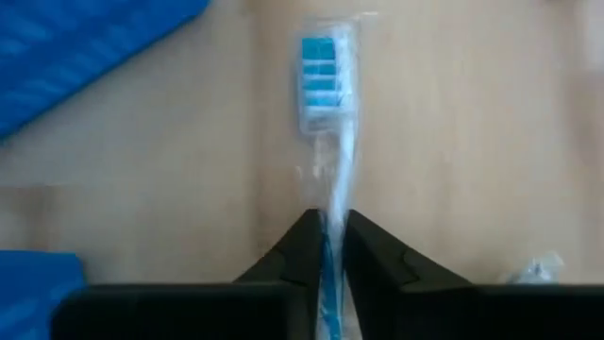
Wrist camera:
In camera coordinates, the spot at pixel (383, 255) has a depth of 7 cm.
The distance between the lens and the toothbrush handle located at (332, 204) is 12 cm.
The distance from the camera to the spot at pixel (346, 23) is 13 cm.
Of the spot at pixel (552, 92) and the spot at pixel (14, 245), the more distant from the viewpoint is the spot at pixel (552, 92).
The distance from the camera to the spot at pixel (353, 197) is 12 cm.
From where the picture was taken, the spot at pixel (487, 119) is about 13 cm away.
